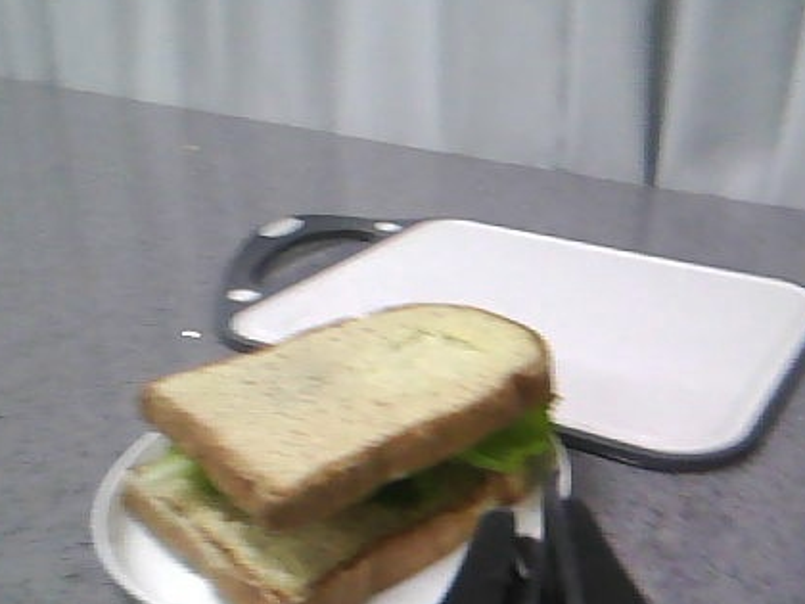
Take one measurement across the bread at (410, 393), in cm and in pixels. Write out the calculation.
Physical span ≈ 13.8 cm
Opposite edges: (199, 461), (547, 350)
Span in pixels = √((547 − 199)² + (461 − 350)²) = 365 px
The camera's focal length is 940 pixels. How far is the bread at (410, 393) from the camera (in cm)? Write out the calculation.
Distance = focal length × physical span / span in pixels = 940 × 13.8 / 365 = 35.5 cm
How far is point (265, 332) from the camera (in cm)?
53.7
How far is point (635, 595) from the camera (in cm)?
9.1
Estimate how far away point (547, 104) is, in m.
0.856
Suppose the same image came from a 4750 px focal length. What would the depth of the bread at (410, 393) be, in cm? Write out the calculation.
Distance = focal length × physical span / span in pixels = 4750 × 13.8 / 365 = 179.6 cm
